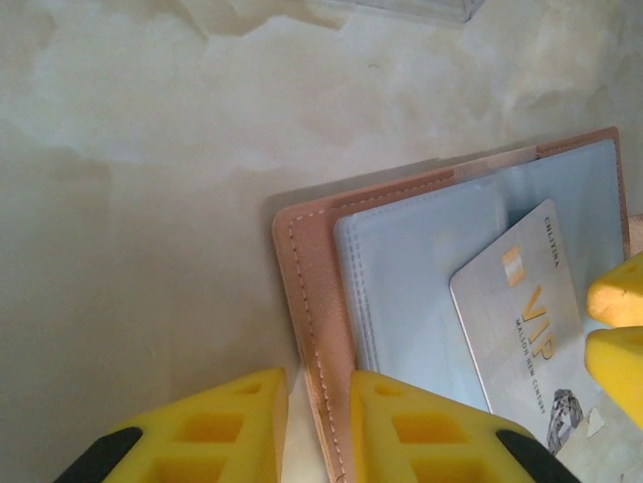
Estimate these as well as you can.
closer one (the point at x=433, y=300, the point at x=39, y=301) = the point at x=39, y=301
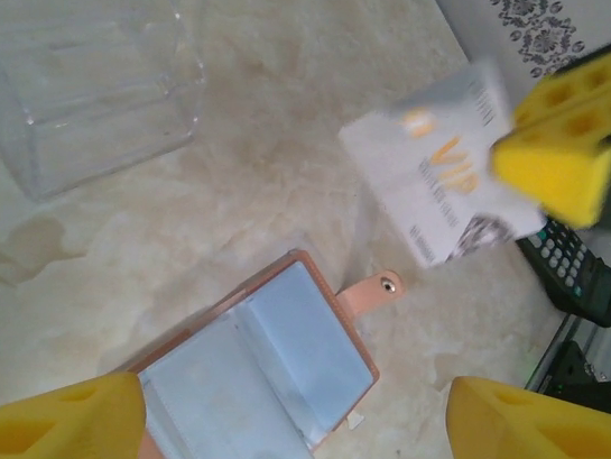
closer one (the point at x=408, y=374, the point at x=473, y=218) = the point at x=473, y=218
